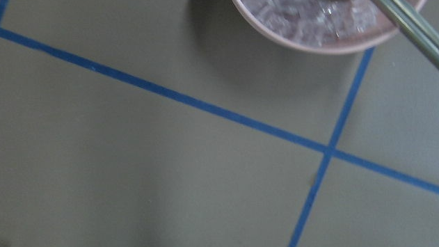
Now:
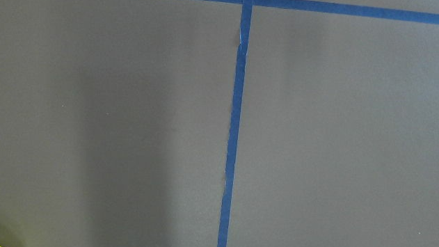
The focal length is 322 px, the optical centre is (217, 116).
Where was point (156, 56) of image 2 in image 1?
[242, 177]
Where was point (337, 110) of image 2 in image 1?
out of view
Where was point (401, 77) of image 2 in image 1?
[429, 240]
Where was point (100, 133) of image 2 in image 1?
[175, 231]
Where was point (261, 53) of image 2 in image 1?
[328, 196]
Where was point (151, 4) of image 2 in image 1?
[250, 135]
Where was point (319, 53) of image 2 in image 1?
[373, 207]
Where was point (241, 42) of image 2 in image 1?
[314, 183]
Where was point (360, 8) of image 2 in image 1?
[413, 179]
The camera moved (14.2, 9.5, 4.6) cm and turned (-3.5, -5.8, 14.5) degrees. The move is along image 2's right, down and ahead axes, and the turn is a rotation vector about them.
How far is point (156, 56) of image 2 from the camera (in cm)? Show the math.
Same point in image 1: (242, 177)
Lens distortion: small
Corrected for the turn = (242, 177) rotated by (3.5, 5.8, -14.5) degrees = (287, 145)
Parallax in x = 287 - 156 = 131 px
Pixels from centre = 287 - 217 = 70 px
Depth = (focal length * move right - pixels from centre * move ahead) / parallax = (322 * 14.2 - 70 * 4.6) / 131 = (4572.4 - 322) / 131 = 4250.4 / 131 = 32.4 cm
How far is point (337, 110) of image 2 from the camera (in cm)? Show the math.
Same point in image 1: out of view, so can't triangulate
Depth by eye ≈ 33.4 cm
